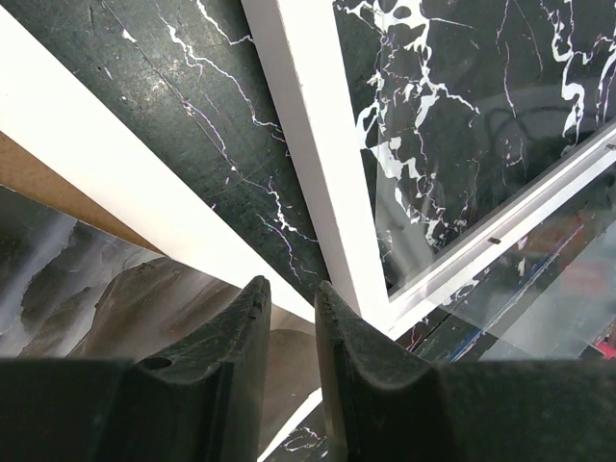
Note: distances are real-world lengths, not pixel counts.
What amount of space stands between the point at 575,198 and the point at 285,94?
0.340 metres

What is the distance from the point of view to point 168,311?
6.90 inches

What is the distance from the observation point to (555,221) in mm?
380

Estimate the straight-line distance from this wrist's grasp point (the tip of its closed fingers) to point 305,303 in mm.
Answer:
78

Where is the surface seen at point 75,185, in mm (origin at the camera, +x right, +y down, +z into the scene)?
(-75, -15, 131)

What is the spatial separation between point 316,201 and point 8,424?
15.7cm

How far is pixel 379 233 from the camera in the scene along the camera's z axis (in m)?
0.239

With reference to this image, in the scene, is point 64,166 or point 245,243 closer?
point 64,166

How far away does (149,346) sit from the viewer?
0.178 m

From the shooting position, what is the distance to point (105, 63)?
123mm

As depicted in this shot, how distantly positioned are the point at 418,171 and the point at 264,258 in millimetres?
100

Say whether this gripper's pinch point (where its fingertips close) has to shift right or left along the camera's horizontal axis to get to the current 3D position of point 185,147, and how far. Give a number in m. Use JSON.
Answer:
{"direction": "left", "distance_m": 0.038}

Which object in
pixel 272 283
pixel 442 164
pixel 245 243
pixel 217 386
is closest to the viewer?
pixel 217 386

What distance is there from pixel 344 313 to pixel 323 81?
79mm

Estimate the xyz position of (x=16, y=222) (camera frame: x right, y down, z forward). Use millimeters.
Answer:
(-91, -3, 126)

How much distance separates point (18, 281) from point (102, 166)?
0.158 ft

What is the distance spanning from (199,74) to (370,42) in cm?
7.5

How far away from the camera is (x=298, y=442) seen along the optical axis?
30.2 cm

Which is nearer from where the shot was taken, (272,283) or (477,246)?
(272,283)

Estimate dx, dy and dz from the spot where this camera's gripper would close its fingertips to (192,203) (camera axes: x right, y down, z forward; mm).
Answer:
(-38, -30, 8)

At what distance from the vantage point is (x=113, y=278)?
153 mm

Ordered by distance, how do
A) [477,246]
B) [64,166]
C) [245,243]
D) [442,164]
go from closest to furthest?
[64,166] < [245,243] < [442,164] < [477,246]

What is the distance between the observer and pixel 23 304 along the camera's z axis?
0.139 m

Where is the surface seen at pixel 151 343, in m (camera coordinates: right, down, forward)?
(-0.068, 0.049, 0.178)

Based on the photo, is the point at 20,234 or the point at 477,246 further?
the point at 477,246

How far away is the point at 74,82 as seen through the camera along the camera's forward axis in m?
0.118

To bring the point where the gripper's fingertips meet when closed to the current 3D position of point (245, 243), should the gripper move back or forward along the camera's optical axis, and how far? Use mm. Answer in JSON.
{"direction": "forward", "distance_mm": 33}
